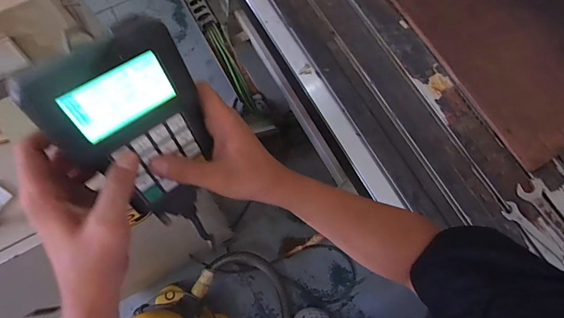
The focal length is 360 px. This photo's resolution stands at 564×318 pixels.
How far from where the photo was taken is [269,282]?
4.772 ft

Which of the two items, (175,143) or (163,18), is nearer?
(175,143)

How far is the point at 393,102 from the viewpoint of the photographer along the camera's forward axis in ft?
2.899

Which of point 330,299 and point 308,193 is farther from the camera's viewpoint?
point 330,299

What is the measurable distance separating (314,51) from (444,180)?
46.5cm

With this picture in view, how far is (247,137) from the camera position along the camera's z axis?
331 millimetres

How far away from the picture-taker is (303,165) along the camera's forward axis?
1.674 m

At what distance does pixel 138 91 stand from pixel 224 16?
5.214 ft

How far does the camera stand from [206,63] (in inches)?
69.00

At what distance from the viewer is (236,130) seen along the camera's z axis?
0.323 m

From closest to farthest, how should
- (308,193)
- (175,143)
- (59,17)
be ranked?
(175,143) → (308,193) → (59,17)

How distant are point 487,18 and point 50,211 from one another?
1.092 m

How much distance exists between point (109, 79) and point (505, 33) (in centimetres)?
104.6

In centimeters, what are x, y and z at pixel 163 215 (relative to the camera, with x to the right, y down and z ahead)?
(-11.6, 5.5, 36.2)

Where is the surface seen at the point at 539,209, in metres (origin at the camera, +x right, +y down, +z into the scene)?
(0.600, 0.117, 0.794)

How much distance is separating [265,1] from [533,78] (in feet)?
2.461

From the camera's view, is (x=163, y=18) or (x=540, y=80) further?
(x=163, y=18)

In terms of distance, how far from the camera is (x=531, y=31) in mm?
924

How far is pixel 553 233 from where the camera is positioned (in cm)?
77.9

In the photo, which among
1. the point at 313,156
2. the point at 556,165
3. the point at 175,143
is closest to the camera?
the point at 175,143

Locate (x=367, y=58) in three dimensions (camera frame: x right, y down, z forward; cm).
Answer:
(22.8, -26.5, 92.2)

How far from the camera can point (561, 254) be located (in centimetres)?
76.5

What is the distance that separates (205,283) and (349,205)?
3.489ft
